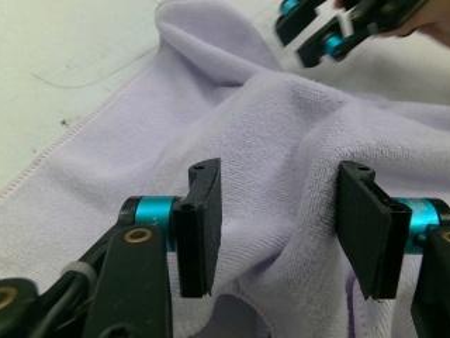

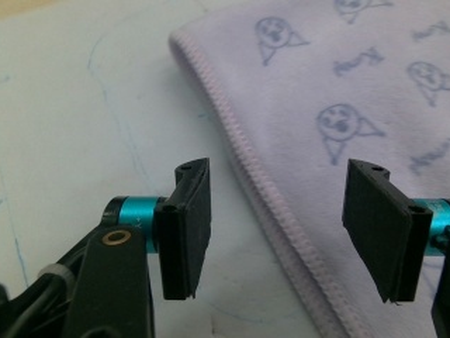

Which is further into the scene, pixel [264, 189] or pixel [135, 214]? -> Pixel [264, 189] is deeper.
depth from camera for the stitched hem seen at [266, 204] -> The depth is 12.3 cm.
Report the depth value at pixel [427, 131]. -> It's roughly 13.3 cm from the lens.
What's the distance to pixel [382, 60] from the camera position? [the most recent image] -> About 15.3 cm from the camera.
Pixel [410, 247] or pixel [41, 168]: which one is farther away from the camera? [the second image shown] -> The farther one is pixel [41, 168].
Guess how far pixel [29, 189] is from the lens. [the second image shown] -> Roughly 13.5 cm from the viewpoint.
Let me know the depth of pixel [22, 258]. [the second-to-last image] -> Roughly 16.2 cm.
